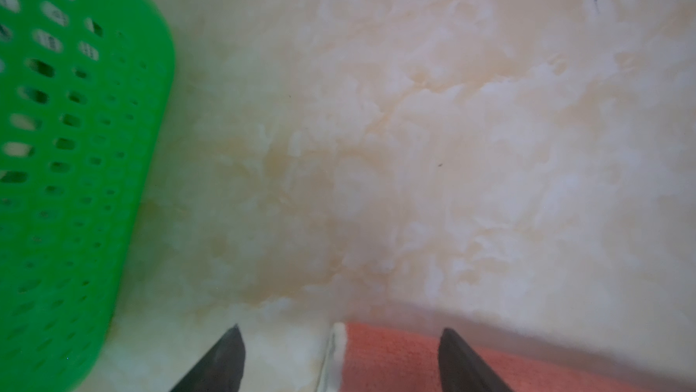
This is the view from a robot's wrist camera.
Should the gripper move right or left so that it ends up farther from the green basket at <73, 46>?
right
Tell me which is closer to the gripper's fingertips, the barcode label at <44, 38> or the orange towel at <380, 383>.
the orange towel
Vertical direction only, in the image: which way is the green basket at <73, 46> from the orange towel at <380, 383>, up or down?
up
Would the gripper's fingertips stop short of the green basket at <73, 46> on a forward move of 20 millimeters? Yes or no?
yes
